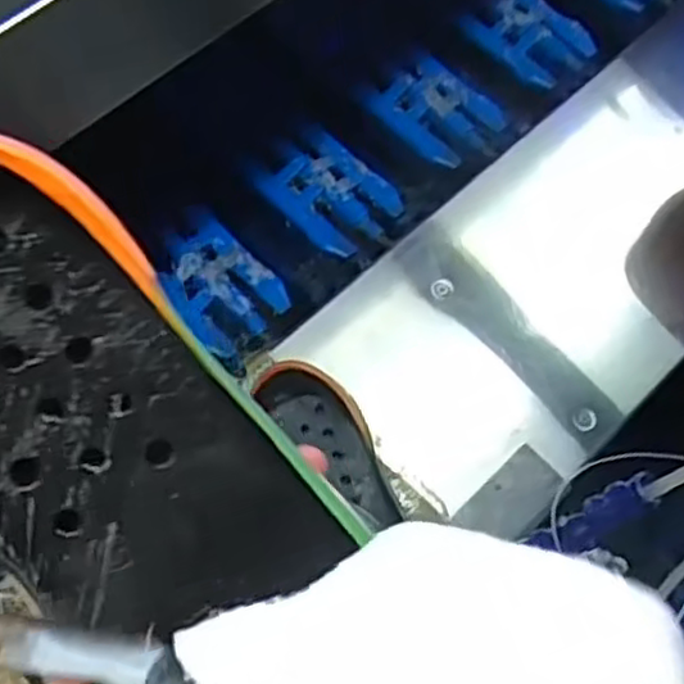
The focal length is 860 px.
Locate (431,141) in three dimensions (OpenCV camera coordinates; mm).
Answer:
(86, -192, 817)

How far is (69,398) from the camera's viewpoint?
0.796ft

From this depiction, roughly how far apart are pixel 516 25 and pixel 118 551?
0.769 metres

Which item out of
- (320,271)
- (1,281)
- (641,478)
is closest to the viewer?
(1,281)

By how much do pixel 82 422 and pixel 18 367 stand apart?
0.023 meters

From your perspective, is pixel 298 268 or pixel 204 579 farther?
pixel 298 268

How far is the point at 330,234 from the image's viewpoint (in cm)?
75.9

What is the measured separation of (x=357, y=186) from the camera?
78.9 centimetres

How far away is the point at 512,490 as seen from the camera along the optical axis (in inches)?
25.24

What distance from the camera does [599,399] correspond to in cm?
121.1

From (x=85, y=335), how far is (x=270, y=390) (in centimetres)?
38.9

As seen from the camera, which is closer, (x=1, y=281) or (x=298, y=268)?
(x=1, y=281)

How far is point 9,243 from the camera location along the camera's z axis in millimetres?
234

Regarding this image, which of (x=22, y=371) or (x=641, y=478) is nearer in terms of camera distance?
(x=22, y=371)

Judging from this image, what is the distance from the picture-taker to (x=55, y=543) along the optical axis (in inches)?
9.48

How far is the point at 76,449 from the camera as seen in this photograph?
0.798 feet

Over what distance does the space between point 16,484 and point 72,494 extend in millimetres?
16

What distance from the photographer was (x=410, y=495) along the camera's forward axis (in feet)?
2.128

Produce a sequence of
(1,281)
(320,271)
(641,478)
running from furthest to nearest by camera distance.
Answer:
(320,271)
(641,478)
(1,281)

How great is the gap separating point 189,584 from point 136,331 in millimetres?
78

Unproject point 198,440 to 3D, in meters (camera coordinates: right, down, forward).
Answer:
(-0.042, 0.029, 0.253)

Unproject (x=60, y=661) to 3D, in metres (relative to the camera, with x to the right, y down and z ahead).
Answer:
(-0.067, 0.076, 0.205)

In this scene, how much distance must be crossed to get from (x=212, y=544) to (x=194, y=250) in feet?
1.675
